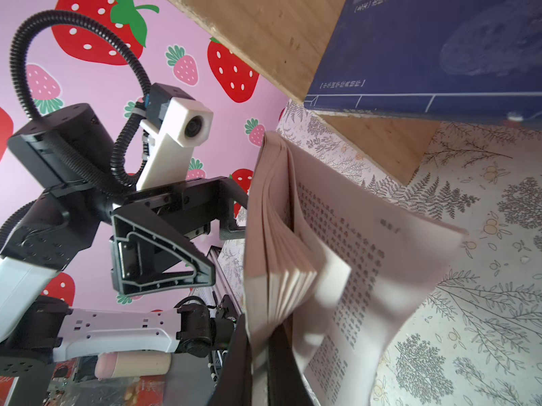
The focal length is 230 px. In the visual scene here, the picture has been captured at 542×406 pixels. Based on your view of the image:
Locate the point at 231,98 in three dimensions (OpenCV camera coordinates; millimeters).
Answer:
(-120, -294, 674)

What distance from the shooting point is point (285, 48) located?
198mm

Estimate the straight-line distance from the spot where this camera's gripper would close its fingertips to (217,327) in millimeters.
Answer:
459

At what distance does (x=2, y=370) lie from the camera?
0.29m

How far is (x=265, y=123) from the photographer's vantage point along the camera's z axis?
0.75 m

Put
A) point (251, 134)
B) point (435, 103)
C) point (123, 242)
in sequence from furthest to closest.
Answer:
point (251, 134)
point (123, 242)
point (435, 103)

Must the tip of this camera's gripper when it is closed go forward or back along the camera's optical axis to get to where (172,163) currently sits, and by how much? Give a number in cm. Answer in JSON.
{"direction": "forward", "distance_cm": 9.4}

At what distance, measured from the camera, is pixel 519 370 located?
224 mm

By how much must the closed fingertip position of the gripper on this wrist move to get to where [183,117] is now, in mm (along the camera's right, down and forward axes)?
(-61, -108, 69)

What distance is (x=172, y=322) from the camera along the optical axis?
1.392 ft

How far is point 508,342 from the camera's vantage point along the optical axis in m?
0.23

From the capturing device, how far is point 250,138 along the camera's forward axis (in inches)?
29.25

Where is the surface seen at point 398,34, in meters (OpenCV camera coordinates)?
(0.085, -0.105, 0.153)

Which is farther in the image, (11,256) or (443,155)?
(443,155)

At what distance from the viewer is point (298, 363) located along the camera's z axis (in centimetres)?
10.0

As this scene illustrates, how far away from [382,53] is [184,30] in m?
0.60

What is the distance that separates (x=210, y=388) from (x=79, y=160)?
2.015 ft

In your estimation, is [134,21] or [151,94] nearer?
[151,94]

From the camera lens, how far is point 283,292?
0.07m

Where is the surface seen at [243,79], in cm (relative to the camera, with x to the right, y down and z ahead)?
(-8.3, -34.8, 67.4)

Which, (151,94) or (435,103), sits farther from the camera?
(151,94)

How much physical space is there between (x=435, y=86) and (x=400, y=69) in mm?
29

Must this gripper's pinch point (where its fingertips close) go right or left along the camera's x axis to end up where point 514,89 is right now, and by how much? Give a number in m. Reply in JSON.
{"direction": "right", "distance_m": 0.106}

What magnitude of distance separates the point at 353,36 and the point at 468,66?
10.2 cm

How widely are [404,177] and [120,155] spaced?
35.9 cm

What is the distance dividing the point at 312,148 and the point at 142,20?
0.50 metres

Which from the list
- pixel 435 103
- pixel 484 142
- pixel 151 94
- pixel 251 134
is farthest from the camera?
pixel 251 134
